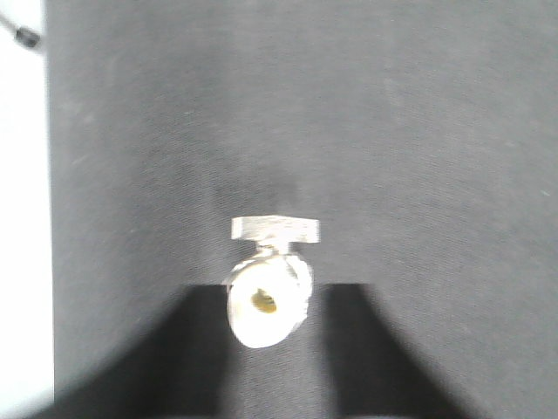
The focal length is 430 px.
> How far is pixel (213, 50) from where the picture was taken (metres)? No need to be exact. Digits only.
0.28
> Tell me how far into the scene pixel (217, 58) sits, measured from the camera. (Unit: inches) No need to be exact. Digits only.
11
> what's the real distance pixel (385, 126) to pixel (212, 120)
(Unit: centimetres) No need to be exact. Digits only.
11
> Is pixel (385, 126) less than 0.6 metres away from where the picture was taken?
Yes.
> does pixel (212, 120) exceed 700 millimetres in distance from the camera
No.
